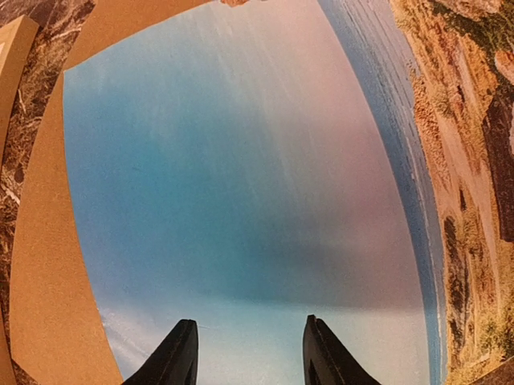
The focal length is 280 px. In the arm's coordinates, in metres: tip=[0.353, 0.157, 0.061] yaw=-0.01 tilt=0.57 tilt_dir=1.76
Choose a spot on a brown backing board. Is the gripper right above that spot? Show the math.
Brown backing board: pixel (59, 344)
Spot straight below the gripper: (261, 300)
Offset right in the image ≈ -0.155 m
Offset up in the image ≈ -0.057 m
Image right, in the arm's axes = (cos(yaw), sin(yaw)) = (cos(-0.01), sin(-0.01)) = (1.000, -0.010)
Image up, in the arm's axes = (-sin(yaw), cos(yaw)) = (0.010, 1.000)
Move = offset right × image right + offset up × image up = -0.155 × (1.000, -0.010) + (-0.057) × (0.010, 1.000) = (-0.156, -0.055) m
Target = tip + move = (0.353, 0.157) + (-0.156, -0.055) = (0.197, 0.102) m
Distance to move = √((-0.156)² + (-0.055)²) = 0.165 m
Lined up (within 0.02 m)? 0.165 ≥ 0.02, so no
